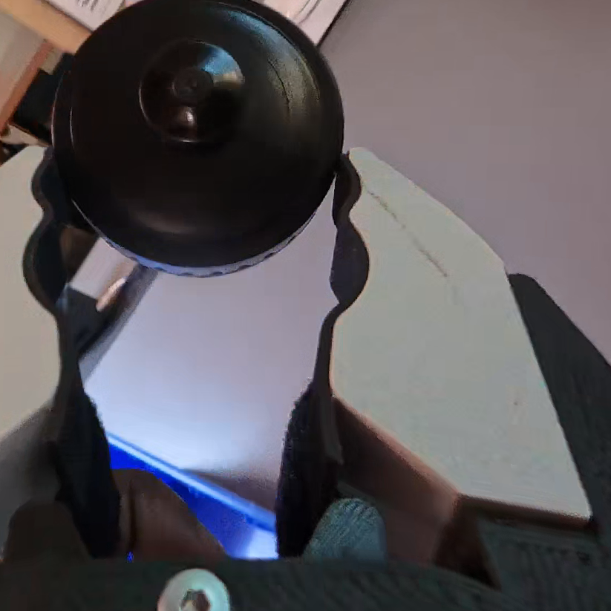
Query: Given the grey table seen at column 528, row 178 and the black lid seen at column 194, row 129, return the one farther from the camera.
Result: The grey table.
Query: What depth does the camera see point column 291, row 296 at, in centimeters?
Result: 44.0 centimeters.
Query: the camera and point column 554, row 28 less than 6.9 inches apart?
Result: No.
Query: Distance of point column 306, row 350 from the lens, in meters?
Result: 0.411 meters.
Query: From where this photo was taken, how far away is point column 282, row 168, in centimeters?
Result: 12.0 centimeters.
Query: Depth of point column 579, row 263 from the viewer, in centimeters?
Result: 30.6 centimeters.
